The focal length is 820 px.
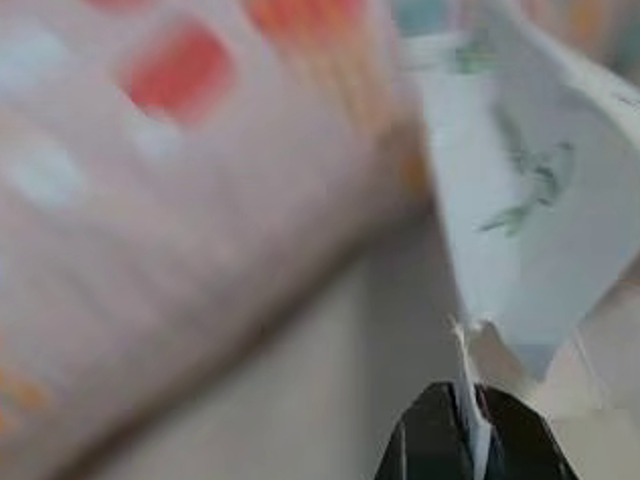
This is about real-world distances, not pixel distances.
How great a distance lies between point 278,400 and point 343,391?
0.02m

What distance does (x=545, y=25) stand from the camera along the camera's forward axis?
0.843 feet

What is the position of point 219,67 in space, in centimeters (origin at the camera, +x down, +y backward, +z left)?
(-4.7, -23.5, 2.7)

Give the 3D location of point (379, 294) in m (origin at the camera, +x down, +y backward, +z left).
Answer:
(0.019, -0.286, -0.021)

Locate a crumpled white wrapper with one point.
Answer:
[564,219]

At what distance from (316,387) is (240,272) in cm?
5.5

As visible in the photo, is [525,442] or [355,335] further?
[355,335]

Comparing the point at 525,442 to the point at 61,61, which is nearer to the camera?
the point at 525,442

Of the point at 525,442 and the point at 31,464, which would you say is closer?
the point at 525,442

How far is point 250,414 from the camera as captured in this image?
0.27m

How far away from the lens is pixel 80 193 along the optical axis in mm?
224

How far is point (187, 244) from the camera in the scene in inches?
9.01

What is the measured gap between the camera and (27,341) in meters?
0.22

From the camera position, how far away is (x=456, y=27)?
246 millimetres

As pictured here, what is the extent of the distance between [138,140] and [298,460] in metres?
0.11

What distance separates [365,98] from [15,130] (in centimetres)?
9.6

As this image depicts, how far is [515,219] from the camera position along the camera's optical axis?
144mm

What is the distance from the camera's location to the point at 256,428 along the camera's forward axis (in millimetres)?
267
